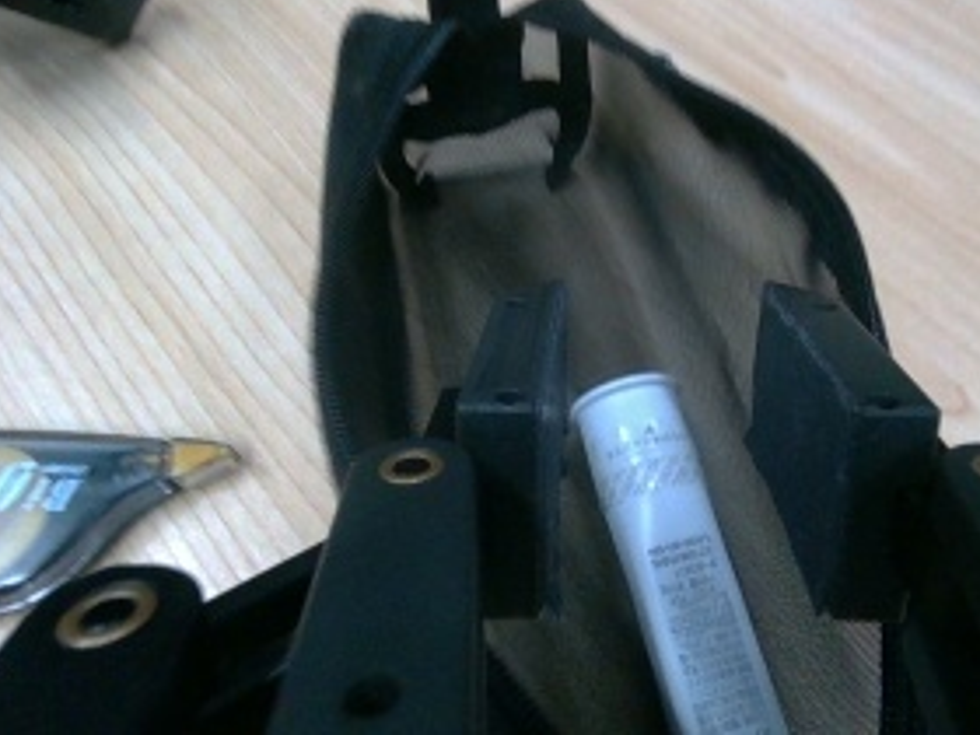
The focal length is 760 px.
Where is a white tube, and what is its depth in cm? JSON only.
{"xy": [663, 554], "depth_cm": 15.1}
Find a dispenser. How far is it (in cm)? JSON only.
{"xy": [5, 516], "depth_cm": 15.6}
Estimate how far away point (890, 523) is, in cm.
7.5
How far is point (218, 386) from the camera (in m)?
0.189
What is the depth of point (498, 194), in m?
0.224
